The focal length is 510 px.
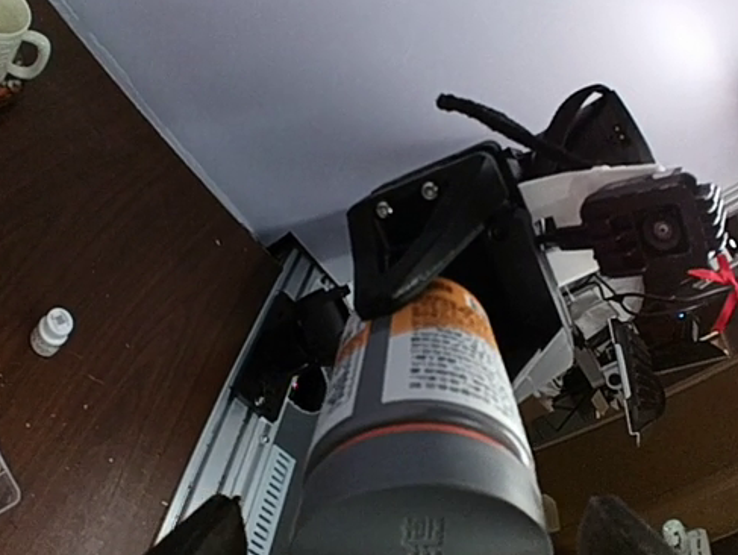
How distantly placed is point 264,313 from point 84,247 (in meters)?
0.271

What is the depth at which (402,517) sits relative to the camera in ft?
0.257

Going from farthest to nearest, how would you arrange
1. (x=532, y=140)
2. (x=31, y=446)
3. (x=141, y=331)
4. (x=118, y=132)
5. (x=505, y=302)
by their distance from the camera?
(x=118, y=132) > (x=141, y=331) > (x=31, y=446) > (x=532, y=140) > (x=505, y=302)

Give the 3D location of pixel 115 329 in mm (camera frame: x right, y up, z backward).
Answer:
(-268, -56, -494)

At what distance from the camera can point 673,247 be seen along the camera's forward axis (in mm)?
163

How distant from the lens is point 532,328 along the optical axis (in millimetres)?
194

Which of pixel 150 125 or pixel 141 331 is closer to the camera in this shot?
pixel 141 331

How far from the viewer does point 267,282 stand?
29.07 inches

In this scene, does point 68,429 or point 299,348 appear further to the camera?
point 299,348

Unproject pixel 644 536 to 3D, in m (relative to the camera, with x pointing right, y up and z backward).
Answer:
(0.046, -0.045, -0.070)

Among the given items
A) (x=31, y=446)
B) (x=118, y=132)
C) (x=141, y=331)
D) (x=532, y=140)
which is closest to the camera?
(x=532, y=140)

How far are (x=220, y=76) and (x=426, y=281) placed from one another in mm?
643

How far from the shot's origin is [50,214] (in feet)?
1.570

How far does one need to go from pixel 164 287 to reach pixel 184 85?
319 mm

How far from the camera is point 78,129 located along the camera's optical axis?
0.555 meters

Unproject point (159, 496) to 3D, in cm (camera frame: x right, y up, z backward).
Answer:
(-20.7, -21.3, -44.2)

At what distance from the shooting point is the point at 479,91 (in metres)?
0.632

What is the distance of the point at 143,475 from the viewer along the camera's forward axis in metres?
0.440

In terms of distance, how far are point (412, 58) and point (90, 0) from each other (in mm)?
511

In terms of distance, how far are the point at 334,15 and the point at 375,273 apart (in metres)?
0.553

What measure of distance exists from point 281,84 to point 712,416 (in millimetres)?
2724

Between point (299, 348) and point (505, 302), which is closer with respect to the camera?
point (505, 302)

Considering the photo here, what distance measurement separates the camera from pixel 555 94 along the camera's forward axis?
61.4 cm
